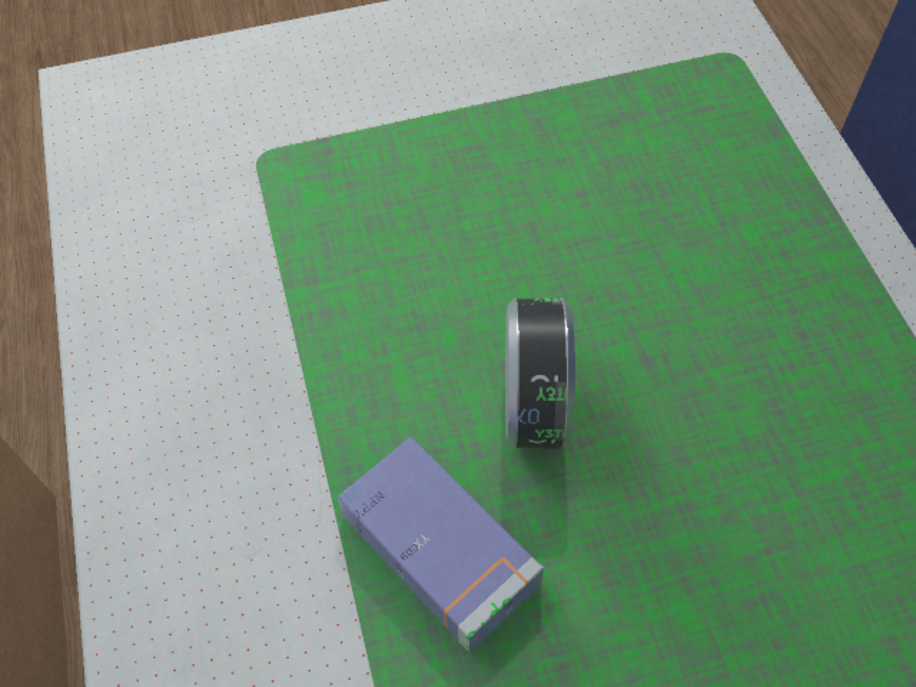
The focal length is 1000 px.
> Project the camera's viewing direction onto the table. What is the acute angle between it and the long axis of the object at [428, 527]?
Around 41 degrees.
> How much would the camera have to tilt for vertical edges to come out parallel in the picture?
Around 58 degrees.
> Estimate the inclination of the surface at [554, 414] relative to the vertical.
Around 29 degrees.
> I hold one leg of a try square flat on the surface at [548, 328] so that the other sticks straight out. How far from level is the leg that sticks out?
Around 86 degrees.
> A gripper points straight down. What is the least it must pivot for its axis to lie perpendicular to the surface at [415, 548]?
Around 0 degrees.
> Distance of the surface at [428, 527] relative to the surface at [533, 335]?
Around 5 inches.
